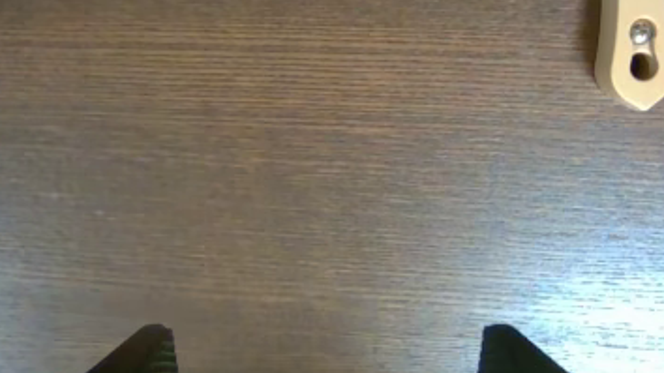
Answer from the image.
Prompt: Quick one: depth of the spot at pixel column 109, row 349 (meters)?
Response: About 0.275 m

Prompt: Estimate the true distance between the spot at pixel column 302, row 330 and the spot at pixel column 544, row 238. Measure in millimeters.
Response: About 110 mm

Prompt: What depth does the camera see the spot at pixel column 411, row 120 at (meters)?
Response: About 0.247 m

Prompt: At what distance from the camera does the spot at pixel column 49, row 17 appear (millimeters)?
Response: About 240 mm

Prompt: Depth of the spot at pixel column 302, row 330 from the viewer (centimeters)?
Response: About 27.0 cm

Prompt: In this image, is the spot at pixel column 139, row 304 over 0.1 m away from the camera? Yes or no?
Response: Yes

